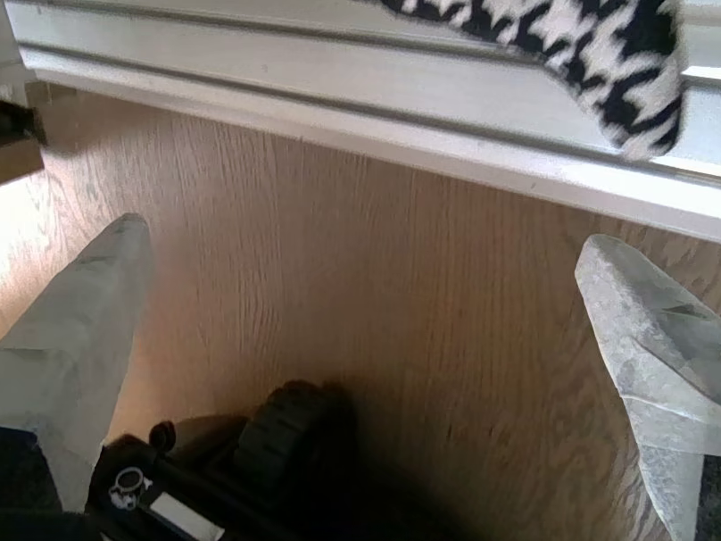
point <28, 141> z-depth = 65.2 cm
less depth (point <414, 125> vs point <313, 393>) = point <414, 125>
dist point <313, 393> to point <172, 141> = 28.6 cm
